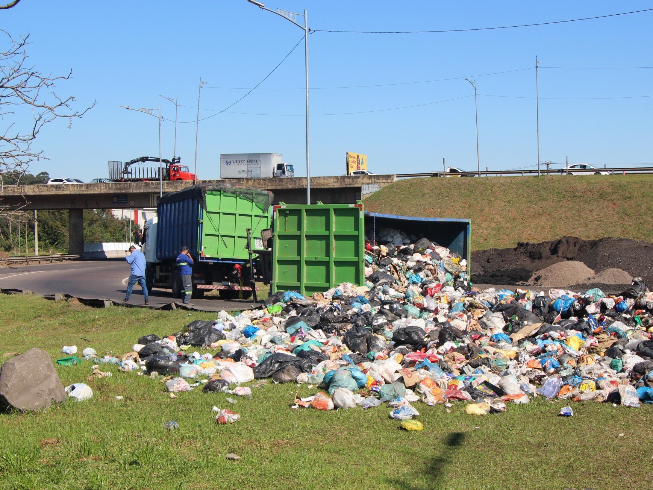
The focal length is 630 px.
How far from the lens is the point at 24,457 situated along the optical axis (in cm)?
451

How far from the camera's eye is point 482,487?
13.7 feet

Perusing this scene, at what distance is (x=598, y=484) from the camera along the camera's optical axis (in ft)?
13.8

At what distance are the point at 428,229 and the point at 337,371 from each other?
958 centimetres

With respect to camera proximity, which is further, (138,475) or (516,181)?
(516,181)

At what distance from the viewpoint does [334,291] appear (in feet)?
41.6

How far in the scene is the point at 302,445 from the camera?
510cm

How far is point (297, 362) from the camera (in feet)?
25.6

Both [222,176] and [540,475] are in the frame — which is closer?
[540,475]

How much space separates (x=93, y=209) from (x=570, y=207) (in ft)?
116

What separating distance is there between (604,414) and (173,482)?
4.10m

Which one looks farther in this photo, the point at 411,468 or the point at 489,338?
the point at 489,338

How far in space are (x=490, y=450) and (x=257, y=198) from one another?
1381 centimetres

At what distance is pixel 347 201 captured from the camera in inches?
1716

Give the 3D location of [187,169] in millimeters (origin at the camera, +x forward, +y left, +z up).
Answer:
(51807, 11385, 6170)

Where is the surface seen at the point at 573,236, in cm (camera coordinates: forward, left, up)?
(3391, -1339, 47)

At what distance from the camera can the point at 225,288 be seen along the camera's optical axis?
17.4m

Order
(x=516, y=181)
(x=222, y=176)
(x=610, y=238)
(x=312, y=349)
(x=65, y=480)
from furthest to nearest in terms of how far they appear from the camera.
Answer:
(x=222, y=176)
(x=516, y=181)
(x=610, y=238)
(x=312, y=349)
(x=65, y=480)

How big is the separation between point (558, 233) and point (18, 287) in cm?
2723

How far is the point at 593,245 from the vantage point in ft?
89.4

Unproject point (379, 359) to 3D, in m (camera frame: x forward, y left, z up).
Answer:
(8.37, -0.71, -1.52)

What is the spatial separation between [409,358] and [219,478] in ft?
14.0

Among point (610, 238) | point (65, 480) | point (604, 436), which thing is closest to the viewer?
point (65, 480)
